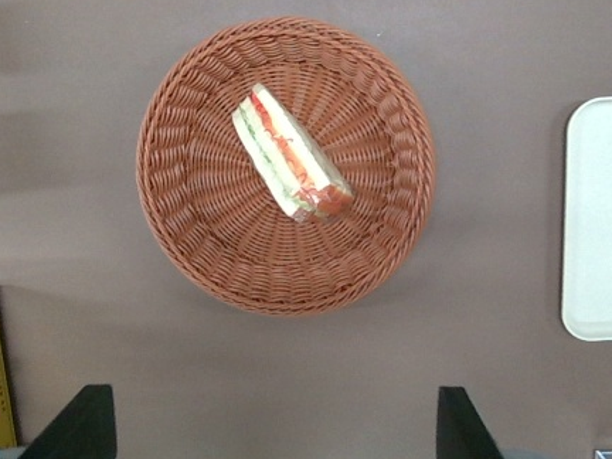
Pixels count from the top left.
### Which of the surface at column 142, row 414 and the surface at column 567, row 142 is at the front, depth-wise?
the surface at column 567, row 142

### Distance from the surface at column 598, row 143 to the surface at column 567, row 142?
3 cm

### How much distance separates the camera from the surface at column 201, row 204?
59 cm

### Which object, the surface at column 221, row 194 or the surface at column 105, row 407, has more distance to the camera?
the surface at column 221, row 194

